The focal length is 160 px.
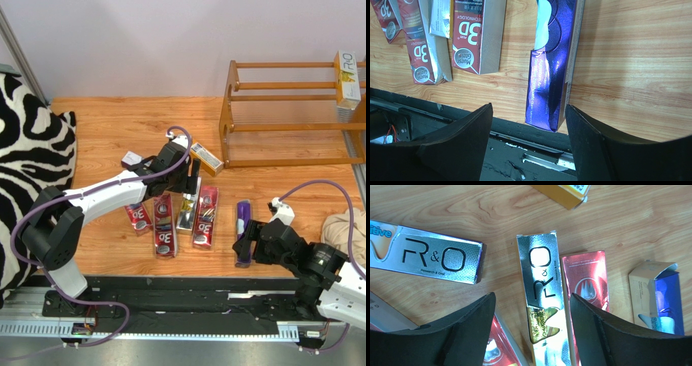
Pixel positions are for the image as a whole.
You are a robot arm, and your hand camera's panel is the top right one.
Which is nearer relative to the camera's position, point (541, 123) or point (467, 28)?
point (541, 123)

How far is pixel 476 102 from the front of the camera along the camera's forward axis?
0.925 feet

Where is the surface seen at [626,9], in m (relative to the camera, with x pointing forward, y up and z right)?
(0.163, 0.082, 0.098)

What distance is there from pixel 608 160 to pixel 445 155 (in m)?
0.07

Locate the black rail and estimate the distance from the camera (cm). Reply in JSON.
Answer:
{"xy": [532, 151], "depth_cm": 24.7}

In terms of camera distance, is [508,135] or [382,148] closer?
[382,148]

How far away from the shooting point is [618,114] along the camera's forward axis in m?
0.18

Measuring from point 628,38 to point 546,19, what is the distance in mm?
90

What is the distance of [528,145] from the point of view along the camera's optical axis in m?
0.26

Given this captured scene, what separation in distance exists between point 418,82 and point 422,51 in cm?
5.5

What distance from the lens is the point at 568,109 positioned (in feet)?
0.46

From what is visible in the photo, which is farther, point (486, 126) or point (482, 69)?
point (482, 69)

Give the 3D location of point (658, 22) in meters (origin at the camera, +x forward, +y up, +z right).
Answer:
(0.154, 0.065, 0.124)

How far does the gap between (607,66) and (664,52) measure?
0.168ft

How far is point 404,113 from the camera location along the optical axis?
39.0 centimetres

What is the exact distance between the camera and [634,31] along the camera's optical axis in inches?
6.44

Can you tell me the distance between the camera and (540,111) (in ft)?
0.57

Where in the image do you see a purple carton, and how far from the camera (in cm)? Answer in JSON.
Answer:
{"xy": [553, 71], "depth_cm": 15.9}

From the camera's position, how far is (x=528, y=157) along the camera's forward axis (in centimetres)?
25.2
